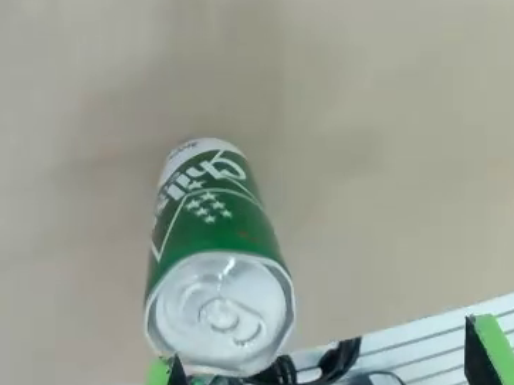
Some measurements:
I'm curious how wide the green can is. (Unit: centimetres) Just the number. 4.6
